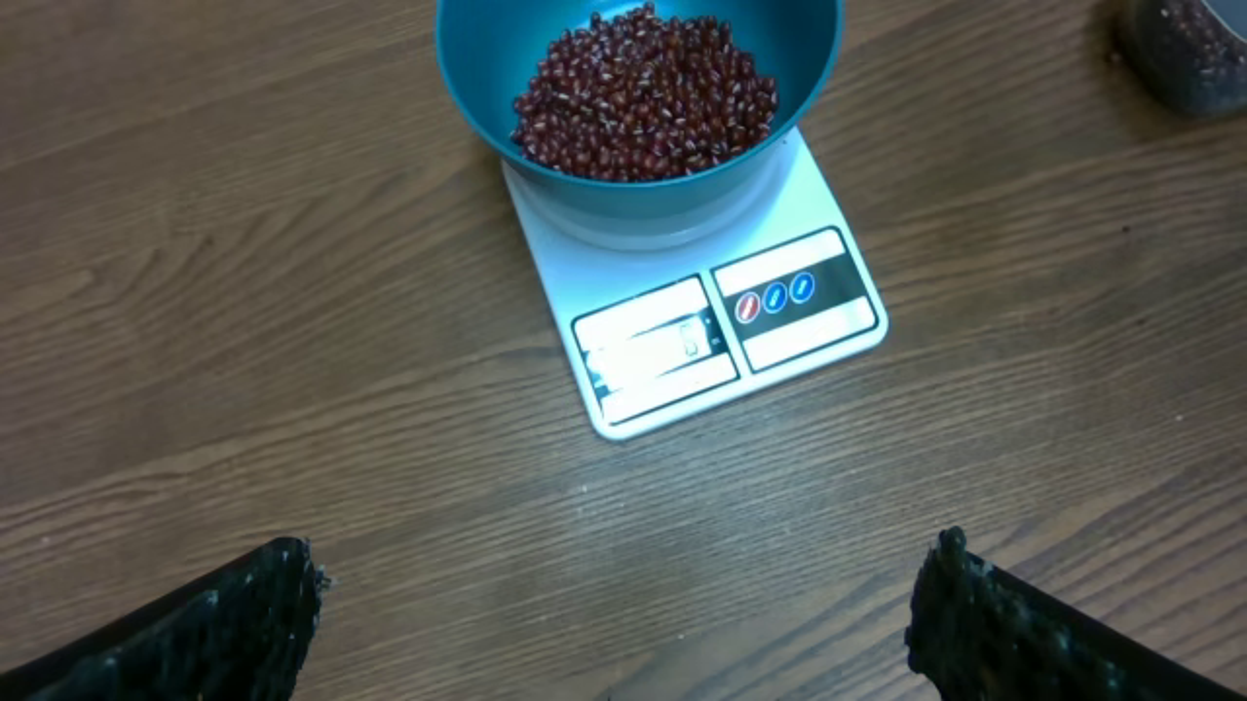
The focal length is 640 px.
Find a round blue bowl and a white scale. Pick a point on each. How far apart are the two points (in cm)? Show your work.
Round blue bowl: pixel (495, 36), depth ~ 29.6 cm
White scale: pixel (712, 300), depth ~ 30.9 cm
Offset in the image plane ~ 16.1 cm
Depth offset = 30.9 - 29.6 = 1.3 cm
Total distance = sqrt(offset in the image plane**2 + depth offset**2) = sqrt(16.1**2 + 1.3**2) = 16.2 cm
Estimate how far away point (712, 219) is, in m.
0.302
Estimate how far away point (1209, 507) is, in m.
0.290
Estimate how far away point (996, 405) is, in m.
0.308
